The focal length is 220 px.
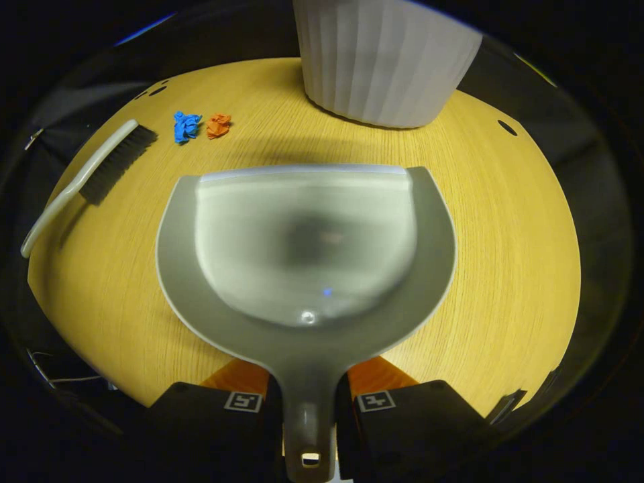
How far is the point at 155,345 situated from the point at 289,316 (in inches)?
5.75

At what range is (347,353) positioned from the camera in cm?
10.8

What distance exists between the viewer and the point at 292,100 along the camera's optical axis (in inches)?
9.80

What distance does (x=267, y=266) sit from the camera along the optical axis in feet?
0.52

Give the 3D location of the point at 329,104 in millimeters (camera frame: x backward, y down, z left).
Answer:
(-217, -193, -12)

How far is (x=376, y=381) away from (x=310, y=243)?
0.385 feet

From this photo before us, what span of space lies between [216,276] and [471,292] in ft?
0.77

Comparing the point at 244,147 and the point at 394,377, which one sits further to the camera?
the point at 244,147

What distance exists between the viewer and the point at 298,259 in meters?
0.16

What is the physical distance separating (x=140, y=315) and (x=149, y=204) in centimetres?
13.8

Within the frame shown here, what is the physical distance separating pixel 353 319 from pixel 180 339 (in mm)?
152

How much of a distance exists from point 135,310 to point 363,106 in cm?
35.0

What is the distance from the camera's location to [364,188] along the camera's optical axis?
0.563 ft

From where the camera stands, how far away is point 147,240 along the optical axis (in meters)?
0.17

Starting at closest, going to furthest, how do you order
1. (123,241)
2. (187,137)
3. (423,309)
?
(423,309)
(123,241)
(187,137)

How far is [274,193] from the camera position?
6.65 inches

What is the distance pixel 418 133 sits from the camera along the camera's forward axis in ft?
0.77

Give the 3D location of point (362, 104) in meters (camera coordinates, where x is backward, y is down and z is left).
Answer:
(-0.195, -0.176, -0.049)

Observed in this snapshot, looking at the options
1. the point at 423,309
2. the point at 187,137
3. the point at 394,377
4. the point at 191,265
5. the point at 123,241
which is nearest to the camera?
the point at 394,377

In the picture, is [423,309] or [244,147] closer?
[423,309]

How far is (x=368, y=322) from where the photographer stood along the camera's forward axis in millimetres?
134

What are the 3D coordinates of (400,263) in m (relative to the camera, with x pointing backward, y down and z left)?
(-0.158, 0.019, -0.061)
